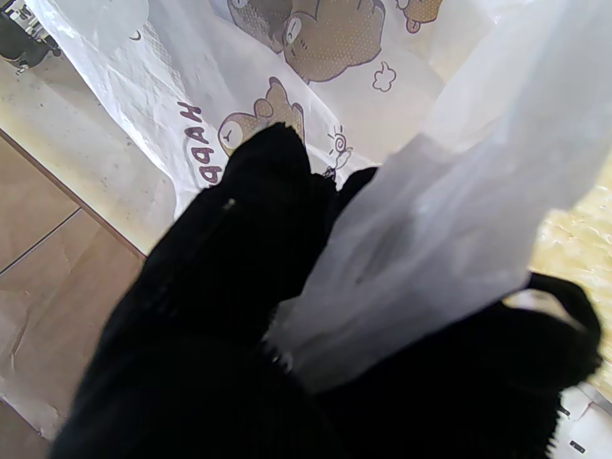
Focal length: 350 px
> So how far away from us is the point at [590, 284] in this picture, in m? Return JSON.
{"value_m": 0.373}
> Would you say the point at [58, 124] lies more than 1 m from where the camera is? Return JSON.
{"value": false}
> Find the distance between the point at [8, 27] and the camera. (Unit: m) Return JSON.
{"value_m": 0.578}
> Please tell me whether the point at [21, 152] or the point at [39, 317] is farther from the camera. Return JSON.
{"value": "point at [21, 152]"}
